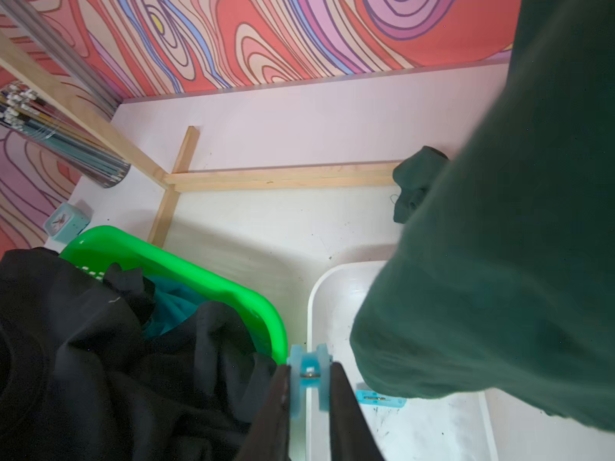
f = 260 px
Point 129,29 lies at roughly 54.9 cm from the camera.
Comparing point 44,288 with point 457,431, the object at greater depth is point 44,288.
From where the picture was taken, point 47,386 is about 22.4 cm away.
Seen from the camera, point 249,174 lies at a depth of 43.9 cm.
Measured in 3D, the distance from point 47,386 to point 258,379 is 17.9 cm.
